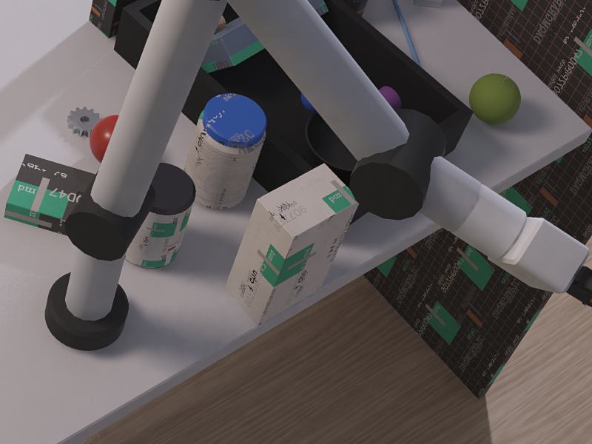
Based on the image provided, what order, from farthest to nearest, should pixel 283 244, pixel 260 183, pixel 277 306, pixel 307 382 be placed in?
pixel 307 382 → pixel 260 183 → pixel 277 306 → pixel 283 244

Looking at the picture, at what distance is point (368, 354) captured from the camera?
2.828 m

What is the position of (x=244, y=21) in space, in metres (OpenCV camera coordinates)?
(-0.042, -0.165, 1.207)

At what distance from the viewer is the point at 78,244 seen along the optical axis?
146.9cm

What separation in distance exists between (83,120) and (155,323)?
300 millimetres

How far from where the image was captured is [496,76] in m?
1.938

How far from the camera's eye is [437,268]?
9.041ft

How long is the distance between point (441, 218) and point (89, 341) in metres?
0.477

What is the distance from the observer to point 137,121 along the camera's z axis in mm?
1328

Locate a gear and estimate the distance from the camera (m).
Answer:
(81, 117), 1.786 m

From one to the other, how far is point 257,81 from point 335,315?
40.70 inches

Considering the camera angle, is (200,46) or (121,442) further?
(121,442)

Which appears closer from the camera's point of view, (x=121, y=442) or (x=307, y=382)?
(x=121, y=442)

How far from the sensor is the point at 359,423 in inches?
107.31

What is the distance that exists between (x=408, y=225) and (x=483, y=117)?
0.214 metres

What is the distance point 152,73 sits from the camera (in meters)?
1.279

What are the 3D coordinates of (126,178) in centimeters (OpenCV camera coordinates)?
(-16.1, -4.1, 138.9)

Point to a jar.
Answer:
[226,149]

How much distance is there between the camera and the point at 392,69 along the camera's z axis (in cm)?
191.0
